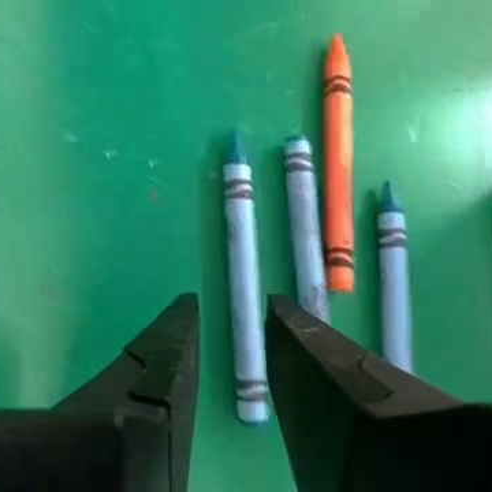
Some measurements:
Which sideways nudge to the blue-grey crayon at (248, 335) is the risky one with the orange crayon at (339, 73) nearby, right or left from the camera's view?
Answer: right
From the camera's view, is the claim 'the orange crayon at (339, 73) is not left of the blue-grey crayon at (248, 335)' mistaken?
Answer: no
